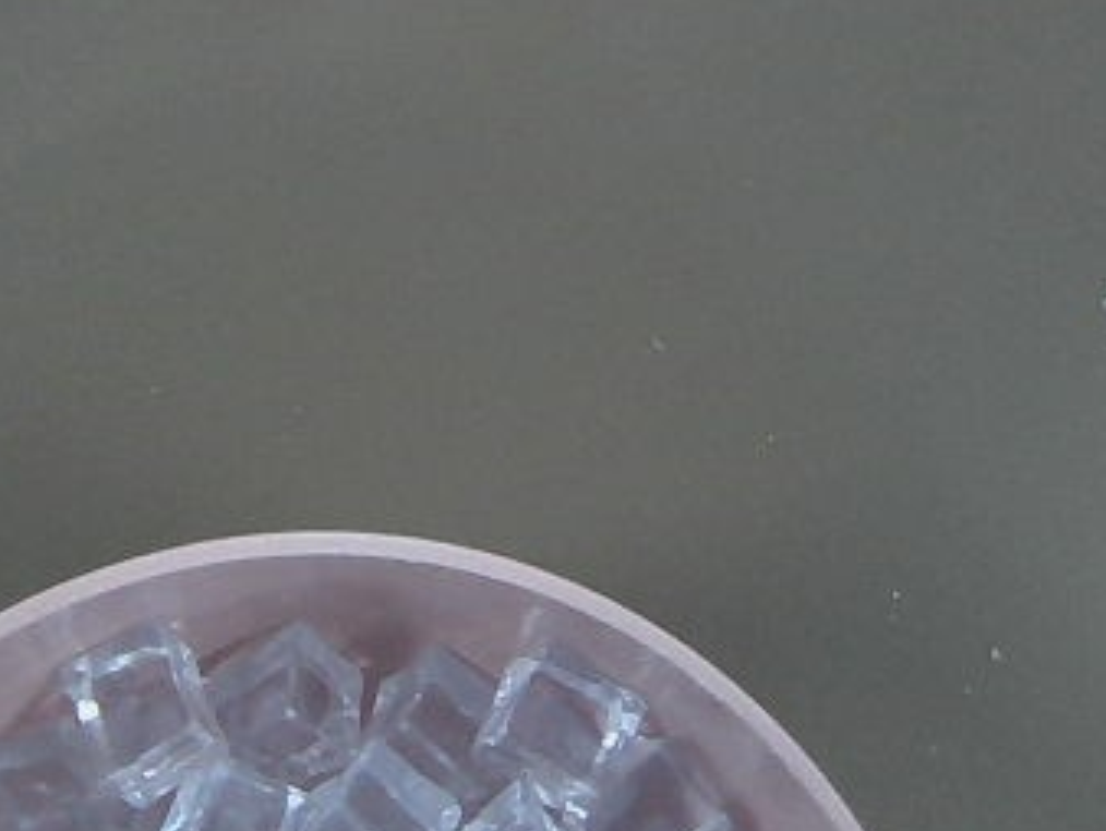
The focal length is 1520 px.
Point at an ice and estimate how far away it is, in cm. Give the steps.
Position in the image: (283, 698)
Edges: (229, 745), (360, 671)
Size in pixels = sqrt((360 - 229)**2 + (745 - 671)**2) = 150 px
Actual size ~ 2.8 cm
Distance from the camera = focal length * actual size / size in pixels = 1520 * 2.8 / 150 = 28.4 cm
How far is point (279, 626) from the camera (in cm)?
28.9
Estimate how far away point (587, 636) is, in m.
0.254
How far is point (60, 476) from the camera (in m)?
0.324
